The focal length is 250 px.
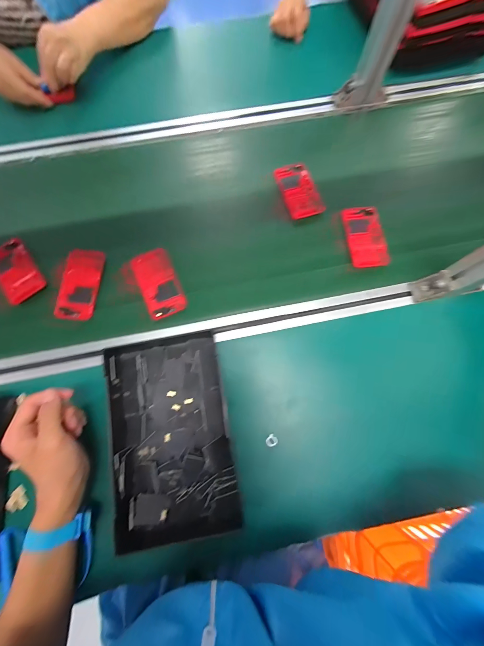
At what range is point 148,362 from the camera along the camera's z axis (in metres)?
0.392

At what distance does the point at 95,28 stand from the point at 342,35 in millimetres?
567

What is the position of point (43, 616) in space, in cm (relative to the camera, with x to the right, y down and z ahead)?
(-23.2, 34.1, 29.7)

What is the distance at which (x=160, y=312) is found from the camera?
0.431 meters

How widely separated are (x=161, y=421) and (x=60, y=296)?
279mm

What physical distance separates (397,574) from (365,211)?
553mm

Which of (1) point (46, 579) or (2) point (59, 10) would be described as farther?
(2) point (59, 10)

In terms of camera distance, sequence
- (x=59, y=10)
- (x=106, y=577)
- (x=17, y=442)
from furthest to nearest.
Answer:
(x=59, y=10), (x=106, y=577), (x=17, y=442)

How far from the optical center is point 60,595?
310 mm

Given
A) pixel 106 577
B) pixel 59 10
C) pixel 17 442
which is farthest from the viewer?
pixel 59 10

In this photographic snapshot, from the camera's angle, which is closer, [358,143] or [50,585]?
[50,585]

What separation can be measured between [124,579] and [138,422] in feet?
0.720

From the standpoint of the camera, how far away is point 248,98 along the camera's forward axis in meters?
0.796

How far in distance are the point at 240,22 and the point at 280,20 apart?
12.7 cm

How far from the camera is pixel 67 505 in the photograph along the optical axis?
308 millimetres

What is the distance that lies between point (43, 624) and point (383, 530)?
1.587 ft

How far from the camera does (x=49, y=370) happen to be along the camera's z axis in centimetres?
40.6

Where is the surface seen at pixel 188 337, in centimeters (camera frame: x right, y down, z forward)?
(-8.3, 2.2, 39.5)

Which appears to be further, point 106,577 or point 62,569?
point 106,577

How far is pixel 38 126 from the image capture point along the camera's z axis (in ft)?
1.943

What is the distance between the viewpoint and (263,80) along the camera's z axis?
2.404 feet

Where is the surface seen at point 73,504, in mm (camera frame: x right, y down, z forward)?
(-210, 226, 316)

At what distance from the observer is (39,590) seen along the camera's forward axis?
11.63 inches
